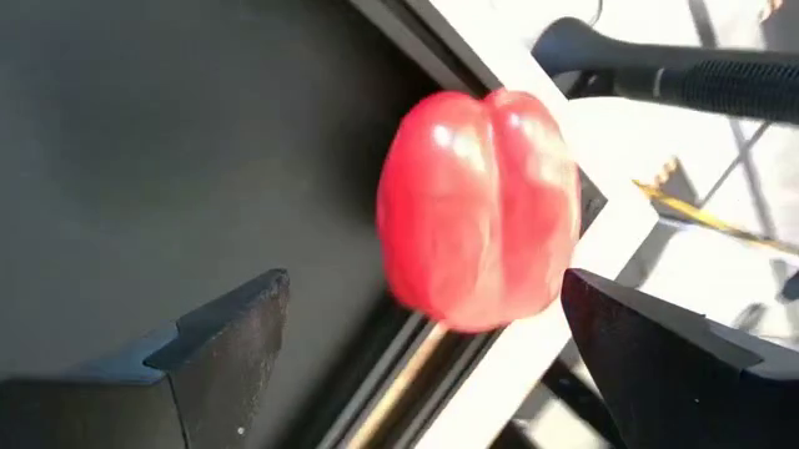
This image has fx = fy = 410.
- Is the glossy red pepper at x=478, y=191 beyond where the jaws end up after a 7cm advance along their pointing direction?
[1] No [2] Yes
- 1
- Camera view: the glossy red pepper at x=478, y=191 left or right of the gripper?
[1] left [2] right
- 2
